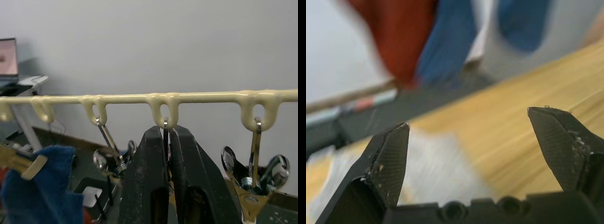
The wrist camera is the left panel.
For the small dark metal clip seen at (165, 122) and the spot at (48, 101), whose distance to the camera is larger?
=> The spot at (48, 101)
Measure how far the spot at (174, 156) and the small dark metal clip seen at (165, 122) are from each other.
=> Approximately 2.1 cm
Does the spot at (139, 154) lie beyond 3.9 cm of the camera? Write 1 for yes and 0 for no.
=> 1
